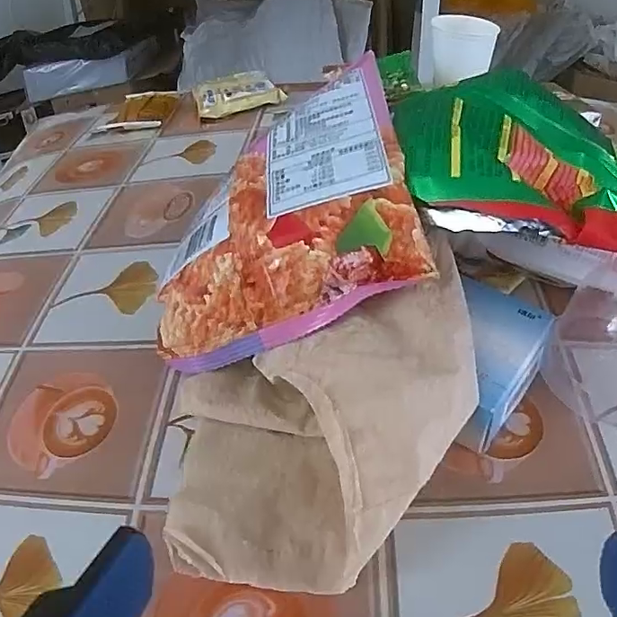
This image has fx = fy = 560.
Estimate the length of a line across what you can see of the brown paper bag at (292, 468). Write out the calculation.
Physical span ≈ 13.8 cm
Edges: (166, 542), (473, 363)
Span in the image = sqrt((473 - 166)^2 + (542 - 363)^2) = 355 px
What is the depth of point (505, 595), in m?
0.19
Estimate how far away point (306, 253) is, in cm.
21.4
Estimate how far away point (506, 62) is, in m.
1.26
